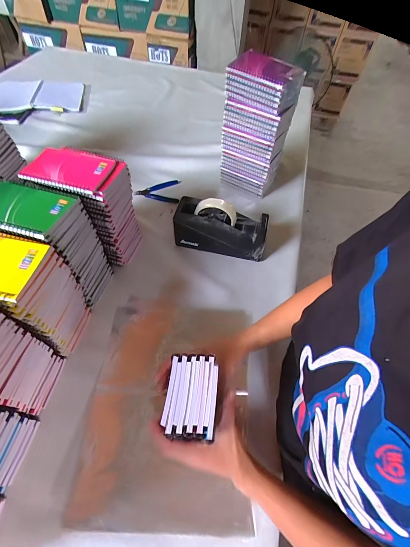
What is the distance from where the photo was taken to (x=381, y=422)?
203 mm

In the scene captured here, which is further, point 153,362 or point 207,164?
point 207,164

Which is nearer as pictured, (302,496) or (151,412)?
(302,496)

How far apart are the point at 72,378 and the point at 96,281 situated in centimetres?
17.9

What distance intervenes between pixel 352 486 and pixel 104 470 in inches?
13.50

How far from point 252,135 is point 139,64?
2.693 feet

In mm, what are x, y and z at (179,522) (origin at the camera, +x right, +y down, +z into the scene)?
(-35, 335, 356)

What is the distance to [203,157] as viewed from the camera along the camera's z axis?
795 mm

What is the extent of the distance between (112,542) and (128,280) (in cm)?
40.3

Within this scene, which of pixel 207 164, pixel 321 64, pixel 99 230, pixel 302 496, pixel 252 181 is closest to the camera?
pixel 302 496

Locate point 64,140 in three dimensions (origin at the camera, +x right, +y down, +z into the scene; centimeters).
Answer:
(-45.5, -43.0, 86.0)

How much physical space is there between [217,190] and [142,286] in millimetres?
365

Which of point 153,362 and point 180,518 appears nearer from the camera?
point 180,518

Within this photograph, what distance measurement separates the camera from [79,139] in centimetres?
85.4

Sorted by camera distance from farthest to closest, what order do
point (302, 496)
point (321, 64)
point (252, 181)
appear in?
point (321, 64) > point (252, 181) > point (302, 496)

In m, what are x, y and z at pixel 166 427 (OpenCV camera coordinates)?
(-0.045, 0.181, 0.311)

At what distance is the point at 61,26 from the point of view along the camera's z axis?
148.7 cm

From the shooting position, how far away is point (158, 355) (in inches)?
18.73

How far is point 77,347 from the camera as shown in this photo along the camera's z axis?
1.599 feet

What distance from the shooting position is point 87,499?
368 mm

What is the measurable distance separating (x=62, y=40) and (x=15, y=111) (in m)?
1.12

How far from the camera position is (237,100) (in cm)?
54.9

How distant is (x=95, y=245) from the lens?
48.0 cm
